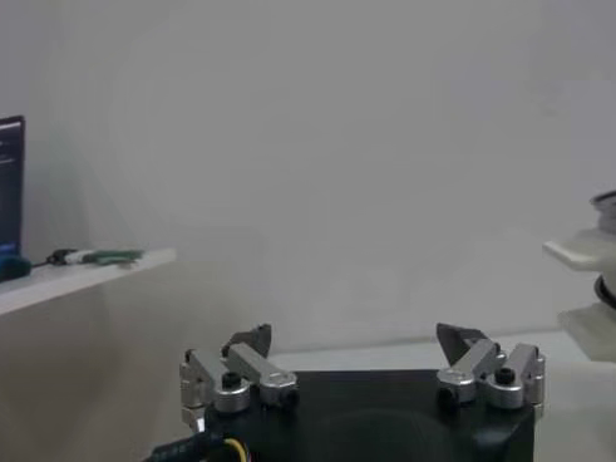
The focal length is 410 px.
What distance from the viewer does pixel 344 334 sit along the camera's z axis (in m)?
0.686

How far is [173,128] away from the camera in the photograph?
0.712m

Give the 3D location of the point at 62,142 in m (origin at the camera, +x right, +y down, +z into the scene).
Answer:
(-0.441, -0.159, 0.766)

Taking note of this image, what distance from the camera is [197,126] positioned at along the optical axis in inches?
27.60

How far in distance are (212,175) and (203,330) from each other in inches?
10.85

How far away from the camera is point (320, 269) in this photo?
682mm

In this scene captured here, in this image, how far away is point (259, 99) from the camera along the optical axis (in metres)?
0.671

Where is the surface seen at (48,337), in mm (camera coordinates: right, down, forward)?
(-504, 206, 826)

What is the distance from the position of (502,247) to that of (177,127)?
562 mm

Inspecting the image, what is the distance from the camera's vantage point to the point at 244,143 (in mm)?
685

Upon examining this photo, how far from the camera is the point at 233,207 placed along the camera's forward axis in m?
0.703

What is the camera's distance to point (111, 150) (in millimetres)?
744

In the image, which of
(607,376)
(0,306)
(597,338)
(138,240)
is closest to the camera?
(597,338)

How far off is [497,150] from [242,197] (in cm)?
40.7

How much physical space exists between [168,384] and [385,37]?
70.7 centimetres

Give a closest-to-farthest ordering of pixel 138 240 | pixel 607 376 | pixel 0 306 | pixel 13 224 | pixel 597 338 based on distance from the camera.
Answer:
1. pixel 597 338
2. pixel 0 306
3. pixel 607 376
4. pixel 13 224
5. pixel 138 240

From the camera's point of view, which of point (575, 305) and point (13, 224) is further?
point (13, 224)

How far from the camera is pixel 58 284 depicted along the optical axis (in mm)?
419

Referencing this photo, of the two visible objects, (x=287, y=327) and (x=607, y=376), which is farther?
(x=287, y=327)

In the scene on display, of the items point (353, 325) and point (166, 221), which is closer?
point (353, 325)

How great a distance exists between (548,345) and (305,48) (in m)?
0.568

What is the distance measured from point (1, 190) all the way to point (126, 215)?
0.181m

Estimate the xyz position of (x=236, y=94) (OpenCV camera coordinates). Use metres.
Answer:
(-0.115, -0.221, 0.679)
